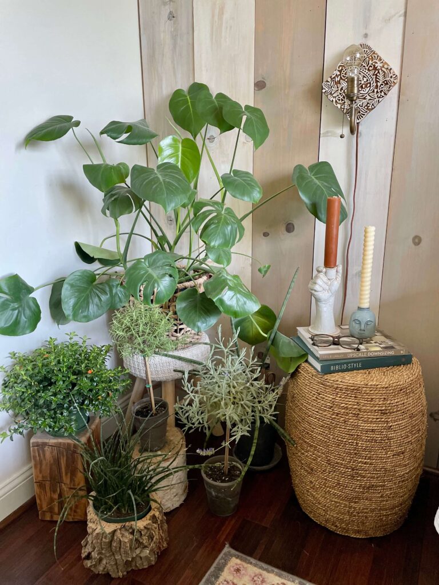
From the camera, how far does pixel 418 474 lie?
1.32 m

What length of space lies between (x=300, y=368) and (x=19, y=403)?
849 mm

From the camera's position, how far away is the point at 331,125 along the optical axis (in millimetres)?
1529

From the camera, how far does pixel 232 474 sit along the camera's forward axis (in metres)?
1.45

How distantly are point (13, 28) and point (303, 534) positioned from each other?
5.84 feet

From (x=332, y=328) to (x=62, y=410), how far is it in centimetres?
89

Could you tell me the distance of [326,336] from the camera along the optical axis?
1.39m

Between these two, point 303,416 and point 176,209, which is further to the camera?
point 176,209

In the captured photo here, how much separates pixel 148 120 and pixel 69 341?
1.00 meters

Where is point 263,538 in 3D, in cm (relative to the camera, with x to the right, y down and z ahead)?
(14, 76, 135)

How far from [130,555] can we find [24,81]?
4.68 ft

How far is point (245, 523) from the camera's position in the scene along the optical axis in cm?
141

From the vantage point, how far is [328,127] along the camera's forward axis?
5.04ft

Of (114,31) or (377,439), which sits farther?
(114,31)

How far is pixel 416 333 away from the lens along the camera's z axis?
153 centimetres

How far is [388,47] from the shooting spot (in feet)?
4.56

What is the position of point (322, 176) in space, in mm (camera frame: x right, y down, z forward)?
(341, -385, 1441)

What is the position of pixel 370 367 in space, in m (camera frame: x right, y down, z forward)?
(0.44, 0.22, 1.27)

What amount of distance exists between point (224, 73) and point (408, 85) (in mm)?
683

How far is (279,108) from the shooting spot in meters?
1.61

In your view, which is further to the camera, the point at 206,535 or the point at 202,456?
the point at 202,456
